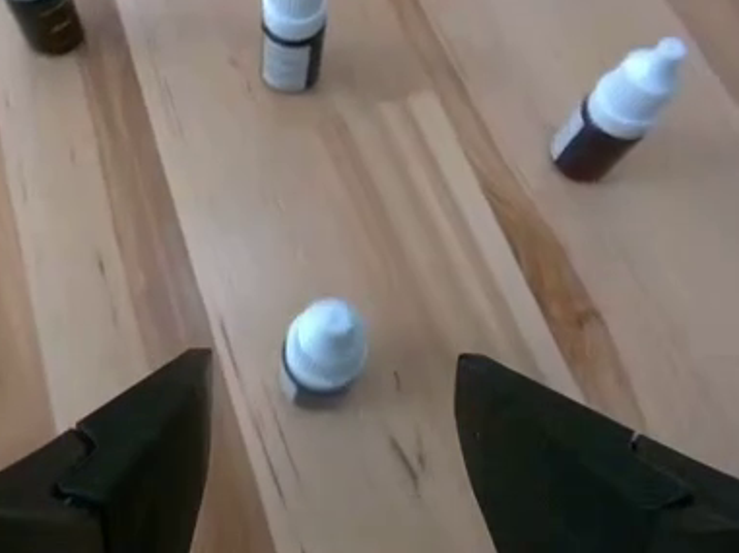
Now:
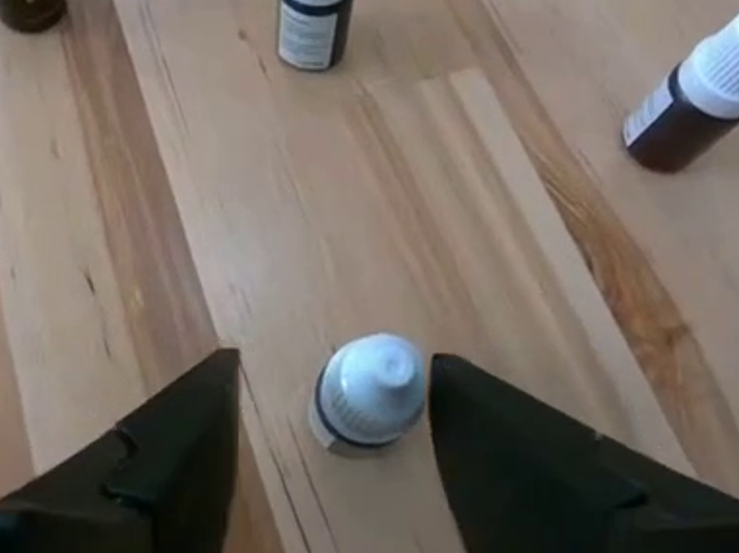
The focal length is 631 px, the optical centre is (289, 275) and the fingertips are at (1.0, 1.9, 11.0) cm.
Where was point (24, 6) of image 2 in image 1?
[49, 35]
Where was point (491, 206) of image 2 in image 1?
[438, 209]
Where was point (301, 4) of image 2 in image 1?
[280, 38]
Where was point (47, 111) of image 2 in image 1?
[67, 123]
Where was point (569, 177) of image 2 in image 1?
[504, 185]
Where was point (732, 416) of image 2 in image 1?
[630, 384]
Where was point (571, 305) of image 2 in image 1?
[502, 292]
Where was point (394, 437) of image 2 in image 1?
[344, 387]
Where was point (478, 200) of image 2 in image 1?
[427, 204]
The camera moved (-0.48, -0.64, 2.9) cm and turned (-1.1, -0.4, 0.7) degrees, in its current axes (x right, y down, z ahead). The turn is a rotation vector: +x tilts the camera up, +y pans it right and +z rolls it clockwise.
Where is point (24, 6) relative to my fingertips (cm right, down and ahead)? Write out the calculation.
Match in image 1: (49, 35)
Lens distortion: small
Corrected for the turn = (49, 35) rotated by (1.1, 0.4, -0.7) degrees = (49, 25)
Disparity in x = 49 − 24 = 25 px
Pixels from centre = 49 − 289 = -240 px
Depth = (focal length × move right − pixels from centre × move ahead) / disparity = (631 × (-0.48) − (-240) × 2.9) / 25 = (-302.88 − (-696)) / 25 = 393.12 / 25 = 15.7 cm
Right of the camera ≈ -6.7 cm
Down from the camera ≈ -6.8 cm
From the fingertips = (right, down, depth) − fingertips = (-6.7, -6.8, 15.7) − (1.0, 1.9, 11.0) = (-7.7, -8.7, 4.7) cm
Would closing now pinch that exact spot? no
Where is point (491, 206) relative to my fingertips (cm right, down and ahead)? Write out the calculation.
Match in image 1: (438, 209)
Lens distortion: small
Corrected for the turn = (438, 209) rotated by (1.1, 0.4, -0.7) degrees = (442, 195)
Disparity in x = 442 − 491 = -49 px
Pixels from centre = 442 − 289 = 153 px
Depth = (focal length × move right − pixels from centre × move ahead) / disparity = (631 × (-0.48) − 153 × 2.9) / (-49) = (-302.88 − 443.7) / (-49) = -746.58 / (-49) = 15.2 cm
Right of the camera = (x − centre x) × depth / focal length = (491 − 289) × 15.2 / 631 = 4.9 cm
Down from the camera = (y − centre y) × depth / focal length = (206 − 275) × 15.2 / 631 = -1.7 cm
From the fingertips = (right, down, depth) − fingertips = (4.9, -1.7, 15.2) − (1.0, 1.9, 11.0) = (3.9, -3.6, 4.2) cm
Would closing now pinch that exact spot? no
